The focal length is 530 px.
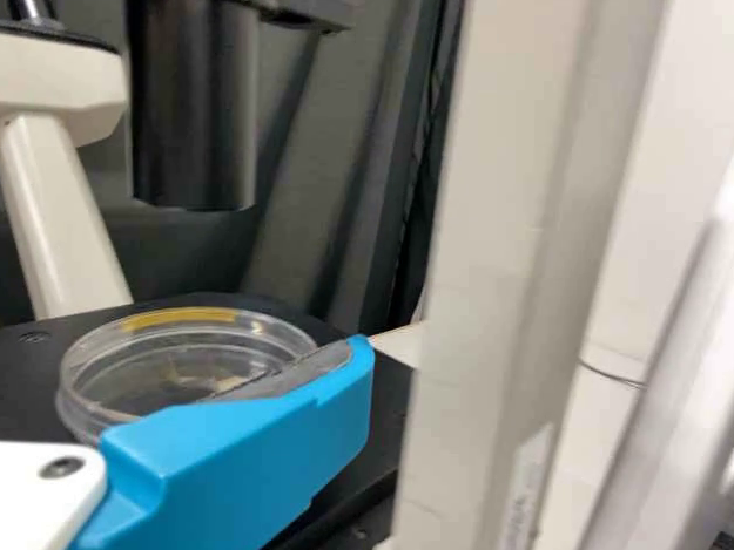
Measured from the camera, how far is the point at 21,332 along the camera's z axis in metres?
0.223

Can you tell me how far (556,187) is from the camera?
0.084m

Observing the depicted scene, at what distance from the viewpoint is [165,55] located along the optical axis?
17.0cm

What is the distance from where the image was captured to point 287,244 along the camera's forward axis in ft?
2.821

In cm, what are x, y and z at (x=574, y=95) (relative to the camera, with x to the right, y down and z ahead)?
(3.1, -2.7, 7.9)

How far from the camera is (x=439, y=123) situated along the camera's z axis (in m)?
0.913

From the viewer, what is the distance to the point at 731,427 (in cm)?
11.1

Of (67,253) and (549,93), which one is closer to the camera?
(549,93)

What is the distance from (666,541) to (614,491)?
13 mm

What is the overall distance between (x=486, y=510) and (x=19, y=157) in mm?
340

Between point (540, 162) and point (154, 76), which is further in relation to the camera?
point (154, 76)

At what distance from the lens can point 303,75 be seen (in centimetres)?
77.3

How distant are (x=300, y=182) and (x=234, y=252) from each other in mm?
152

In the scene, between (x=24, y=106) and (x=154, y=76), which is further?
(x=24, y=106)

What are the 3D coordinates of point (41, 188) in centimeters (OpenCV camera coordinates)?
(-19.7, -5.3, 32.3)

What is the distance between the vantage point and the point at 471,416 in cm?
9.8

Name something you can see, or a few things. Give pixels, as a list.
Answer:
- clear petri dish (153,361)

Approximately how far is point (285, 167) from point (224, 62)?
64.2cm
